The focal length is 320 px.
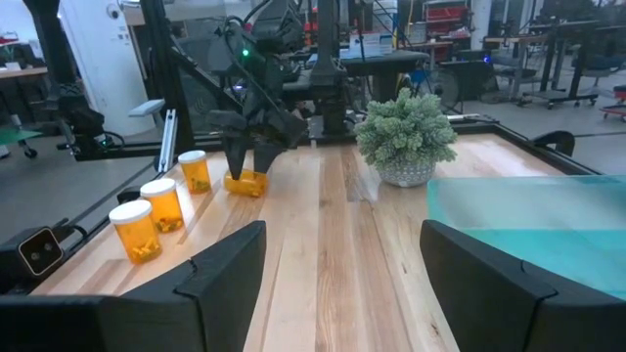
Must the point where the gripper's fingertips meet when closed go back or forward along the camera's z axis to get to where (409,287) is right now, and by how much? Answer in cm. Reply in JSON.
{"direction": "forward", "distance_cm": 20.8}

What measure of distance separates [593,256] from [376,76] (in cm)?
97.4

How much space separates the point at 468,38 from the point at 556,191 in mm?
3911

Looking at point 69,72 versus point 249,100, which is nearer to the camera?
point 249,100

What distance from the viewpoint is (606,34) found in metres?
3.108

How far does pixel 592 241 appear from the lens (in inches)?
14.16

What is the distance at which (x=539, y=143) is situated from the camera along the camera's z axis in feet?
1.996

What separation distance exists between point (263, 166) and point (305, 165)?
0.407ft

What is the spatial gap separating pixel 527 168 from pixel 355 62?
0.765 metres

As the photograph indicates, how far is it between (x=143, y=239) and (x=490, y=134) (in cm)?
73.1

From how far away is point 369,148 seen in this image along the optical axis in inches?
19.39

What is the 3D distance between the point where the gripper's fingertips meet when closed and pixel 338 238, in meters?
0.303

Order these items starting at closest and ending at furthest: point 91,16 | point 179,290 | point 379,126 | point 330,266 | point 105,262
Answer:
point 179,290 < point 330,266 < point 105,262 < point 379,126 < point 91,16

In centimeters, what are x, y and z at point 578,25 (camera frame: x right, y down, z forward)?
(265.6, -152.1, 316.2)

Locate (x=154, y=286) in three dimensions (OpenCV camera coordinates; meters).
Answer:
(-0.031, 0.022, 0.063)

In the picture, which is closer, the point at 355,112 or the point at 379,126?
the point at 379,126

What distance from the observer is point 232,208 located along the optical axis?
497 mm

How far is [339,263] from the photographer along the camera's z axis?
1.179 feet

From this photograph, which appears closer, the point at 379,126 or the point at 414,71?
the point at 379,126

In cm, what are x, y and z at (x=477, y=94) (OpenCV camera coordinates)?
(192.6, -97.7, 370.7)

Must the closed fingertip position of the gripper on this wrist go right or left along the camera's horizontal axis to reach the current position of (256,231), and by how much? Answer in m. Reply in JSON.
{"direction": "left", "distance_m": 0.027}

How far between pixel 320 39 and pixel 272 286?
51.8 centimetres

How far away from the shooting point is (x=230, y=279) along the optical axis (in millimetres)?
74

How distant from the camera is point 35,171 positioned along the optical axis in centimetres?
297.8

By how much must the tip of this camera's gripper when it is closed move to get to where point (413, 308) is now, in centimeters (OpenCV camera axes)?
(8.2, 10.2, 18.4)

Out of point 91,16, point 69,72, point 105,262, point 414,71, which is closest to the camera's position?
point 105,262

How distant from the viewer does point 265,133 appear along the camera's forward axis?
0.500 meters
